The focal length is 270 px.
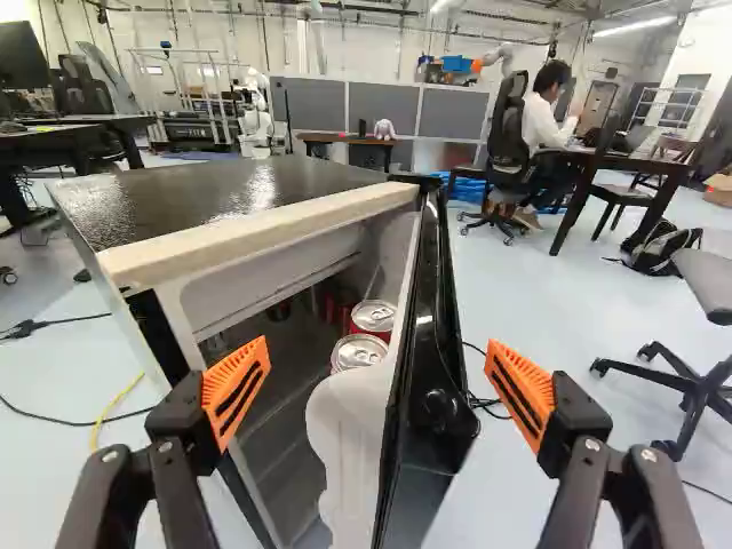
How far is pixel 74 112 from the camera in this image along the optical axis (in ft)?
5.469

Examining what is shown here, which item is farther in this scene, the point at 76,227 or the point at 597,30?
the point at 597,30

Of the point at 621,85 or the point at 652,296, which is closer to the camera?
the point at 652,296

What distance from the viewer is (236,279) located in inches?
13.89

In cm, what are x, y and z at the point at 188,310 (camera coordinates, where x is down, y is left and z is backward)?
(2.6, 22.0, -31.3)

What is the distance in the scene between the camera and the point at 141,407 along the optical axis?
0.910 meters

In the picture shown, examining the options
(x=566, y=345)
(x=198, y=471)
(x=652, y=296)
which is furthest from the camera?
(x=652, y=296)

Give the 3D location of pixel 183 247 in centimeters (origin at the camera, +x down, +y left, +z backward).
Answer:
(-3.4, 16.3, -22.6)

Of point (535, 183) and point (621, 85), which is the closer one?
point (535, 183)

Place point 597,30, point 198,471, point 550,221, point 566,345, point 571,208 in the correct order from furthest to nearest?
point 597,30, point 550,221, point 571,208, point 566,345, point 198,471

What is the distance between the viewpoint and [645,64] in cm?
556.6

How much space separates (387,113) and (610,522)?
11.997ft

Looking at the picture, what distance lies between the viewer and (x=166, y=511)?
8.2 cm

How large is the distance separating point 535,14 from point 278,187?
892.9 centimetres

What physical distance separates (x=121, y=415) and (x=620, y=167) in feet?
9.982

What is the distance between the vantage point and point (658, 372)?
1046mm

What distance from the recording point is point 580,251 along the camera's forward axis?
2362 millimetres

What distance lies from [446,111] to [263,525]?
3.939 metres

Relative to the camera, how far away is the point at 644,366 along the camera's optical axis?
49.61 inches

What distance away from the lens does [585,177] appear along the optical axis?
1909mm

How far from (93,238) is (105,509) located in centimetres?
24.8

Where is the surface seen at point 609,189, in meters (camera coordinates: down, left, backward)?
(-0.893, -2.082, -2.416)

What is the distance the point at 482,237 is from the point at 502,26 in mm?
6878
